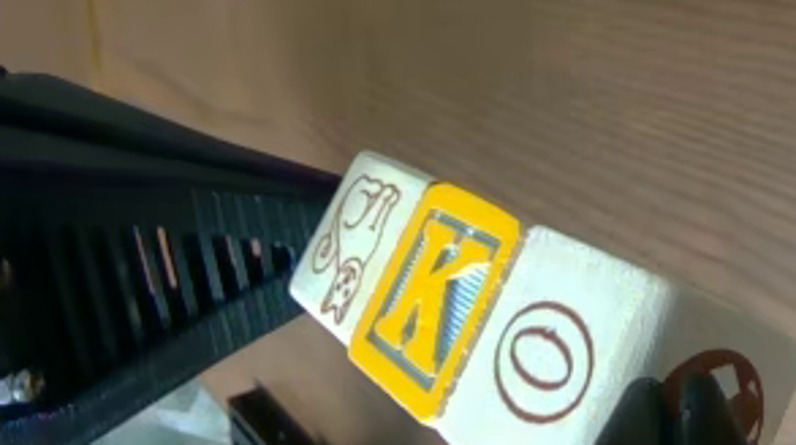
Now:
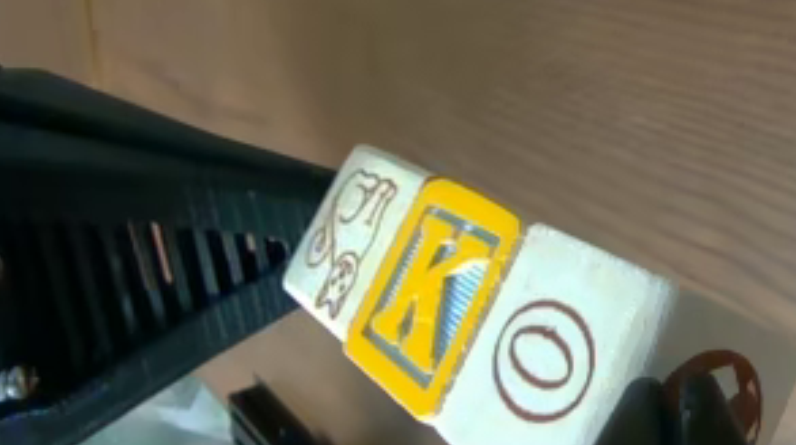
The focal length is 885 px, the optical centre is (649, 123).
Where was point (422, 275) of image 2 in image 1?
[425, 279]
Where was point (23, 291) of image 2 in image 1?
[30, 296]
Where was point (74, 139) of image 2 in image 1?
[82, 145]
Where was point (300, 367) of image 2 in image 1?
[301, 371]
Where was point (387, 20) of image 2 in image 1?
[390, 25]
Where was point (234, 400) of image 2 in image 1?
[234, 404]
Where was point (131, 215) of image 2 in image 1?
[138, 221]
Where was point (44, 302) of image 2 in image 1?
[51, 308]
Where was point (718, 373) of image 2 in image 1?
on the gripper
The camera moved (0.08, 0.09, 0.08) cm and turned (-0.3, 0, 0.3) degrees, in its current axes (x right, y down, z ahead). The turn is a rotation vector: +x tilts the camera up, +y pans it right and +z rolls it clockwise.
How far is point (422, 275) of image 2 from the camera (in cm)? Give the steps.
Match in image 1: (425, 279)
Lens distortion: small
Without the rotation = (425, 279) rotated by (0.3, 0, -0.3) degrees = (426, 275)
Parallax in x = 426 − 422 = 4 px, too small to triangulate
Depth by eye ≈ 13.7 cm
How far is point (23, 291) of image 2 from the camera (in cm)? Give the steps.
Match in image 1: (30, 296)
Lens distortion: too large to triangulate
Depth by eye ≈ 14.8 cm
